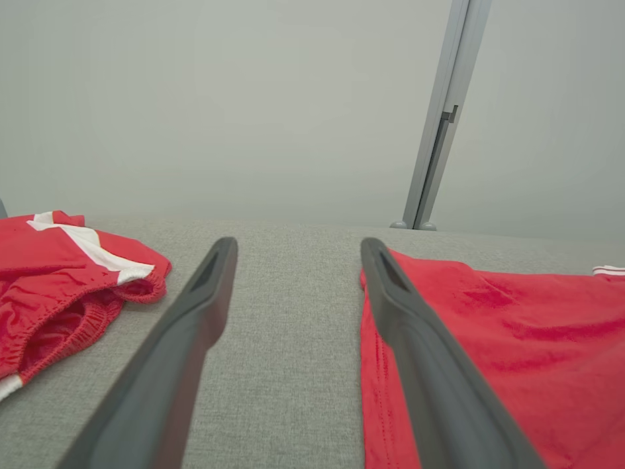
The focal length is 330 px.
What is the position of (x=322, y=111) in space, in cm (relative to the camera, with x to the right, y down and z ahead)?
(2.0, -24.7, 64.4)

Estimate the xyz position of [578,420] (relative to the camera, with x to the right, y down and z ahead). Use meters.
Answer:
(0.159, 0.111, 0.189)

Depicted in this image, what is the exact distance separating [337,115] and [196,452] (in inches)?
23.73

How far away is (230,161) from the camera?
69.7 centimetres

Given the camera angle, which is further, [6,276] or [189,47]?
[189,47]

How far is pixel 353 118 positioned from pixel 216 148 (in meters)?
0.295

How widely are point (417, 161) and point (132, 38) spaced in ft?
2.016

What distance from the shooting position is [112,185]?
0.724 meters

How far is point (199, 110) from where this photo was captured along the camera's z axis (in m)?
0.645

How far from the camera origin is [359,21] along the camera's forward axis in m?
0.568

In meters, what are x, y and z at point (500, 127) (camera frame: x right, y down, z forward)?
(0.388, -0.221, 0.659)

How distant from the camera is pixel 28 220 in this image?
0.350 metres

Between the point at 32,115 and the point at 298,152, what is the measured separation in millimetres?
570

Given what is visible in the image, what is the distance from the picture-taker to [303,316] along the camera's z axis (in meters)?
0.277

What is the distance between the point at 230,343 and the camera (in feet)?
0.813

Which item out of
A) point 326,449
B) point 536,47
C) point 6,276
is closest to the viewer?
point 326,449

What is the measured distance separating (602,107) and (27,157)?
1.235 meters

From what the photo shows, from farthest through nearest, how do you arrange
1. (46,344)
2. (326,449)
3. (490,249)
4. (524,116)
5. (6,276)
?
(524,116) > (490,249) > (6,276) > (46,344) > (326,449)

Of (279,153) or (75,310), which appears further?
(279,153)

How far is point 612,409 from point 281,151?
62.1 centimetres

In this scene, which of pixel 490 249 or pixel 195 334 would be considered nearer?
pixel 195 334

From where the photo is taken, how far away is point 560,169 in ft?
2.298

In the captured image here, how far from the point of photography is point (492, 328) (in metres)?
0.267
